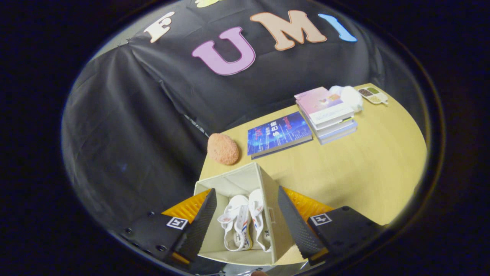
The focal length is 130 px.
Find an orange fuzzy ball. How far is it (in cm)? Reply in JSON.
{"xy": [222, 148], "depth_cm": 52.2}
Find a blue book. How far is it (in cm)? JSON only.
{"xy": [278, 134], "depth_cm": 49.4}
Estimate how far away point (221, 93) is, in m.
0.699
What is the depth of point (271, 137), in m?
0.501
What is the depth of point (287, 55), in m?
0.487
